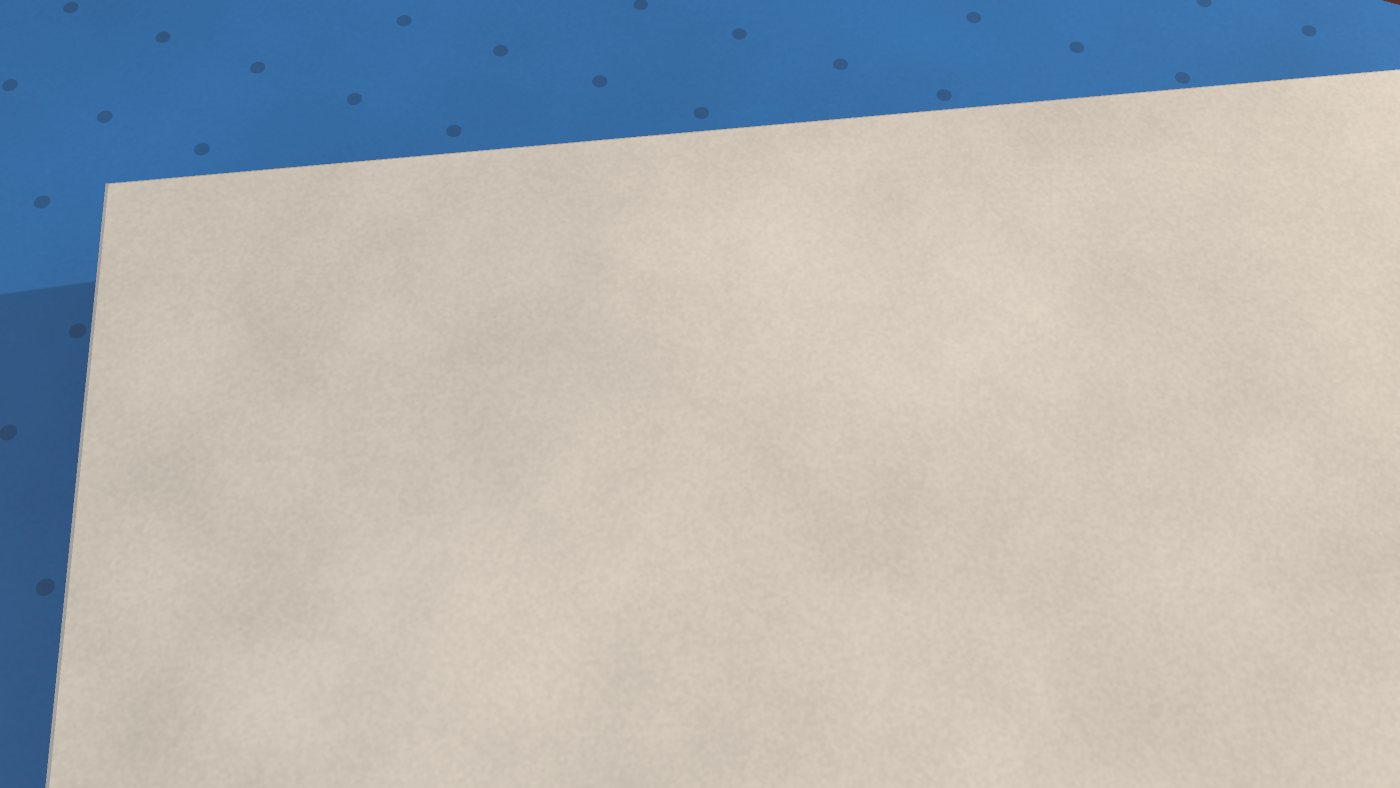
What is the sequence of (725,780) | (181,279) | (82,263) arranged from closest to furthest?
(725,780)
(181,279)
(82,263)

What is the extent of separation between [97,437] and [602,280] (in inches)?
2.81

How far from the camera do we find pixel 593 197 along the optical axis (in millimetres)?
202

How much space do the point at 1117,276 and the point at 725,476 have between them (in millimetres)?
65

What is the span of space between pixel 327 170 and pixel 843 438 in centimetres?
8.7

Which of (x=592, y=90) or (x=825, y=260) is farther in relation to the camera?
(x=592, y=90)

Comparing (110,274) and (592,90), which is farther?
(592,90)

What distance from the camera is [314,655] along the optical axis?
17.0 cm

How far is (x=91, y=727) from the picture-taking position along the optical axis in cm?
16.6

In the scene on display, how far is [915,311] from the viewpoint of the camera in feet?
0.64

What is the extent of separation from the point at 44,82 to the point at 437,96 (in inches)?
2.75

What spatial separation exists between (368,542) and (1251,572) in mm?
114

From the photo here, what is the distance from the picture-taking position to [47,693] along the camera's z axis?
0.634 ft

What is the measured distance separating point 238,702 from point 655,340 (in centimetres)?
7.2

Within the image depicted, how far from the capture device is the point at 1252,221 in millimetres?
201

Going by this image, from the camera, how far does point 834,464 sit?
0.18 m

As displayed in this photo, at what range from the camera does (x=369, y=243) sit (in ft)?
0.65

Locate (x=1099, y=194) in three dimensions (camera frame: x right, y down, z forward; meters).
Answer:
(0.059, -0.030, 0.203)

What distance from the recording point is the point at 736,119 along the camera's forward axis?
241 millimetres

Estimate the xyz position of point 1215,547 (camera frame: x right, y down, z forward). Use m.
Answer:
(0.067, 0.020, 0.178)

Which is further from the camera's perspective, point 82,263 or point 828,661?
point 82,263

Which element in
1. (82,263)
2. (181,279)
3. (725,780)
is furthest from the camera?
(82,263)

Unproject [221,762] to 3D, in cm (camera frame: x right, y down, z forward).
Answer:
(-5.7, 4.4, 16.4)
